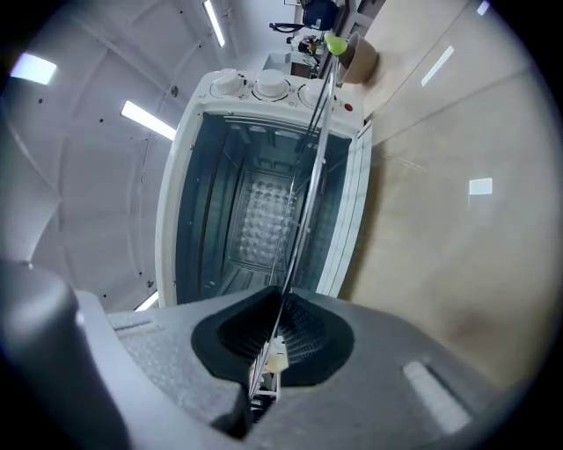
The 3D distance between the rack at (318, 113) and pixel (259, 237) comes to 0.35 m.
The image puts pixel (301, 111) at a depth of 0.14 m.
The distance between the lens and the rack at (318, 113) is 0.14 m.
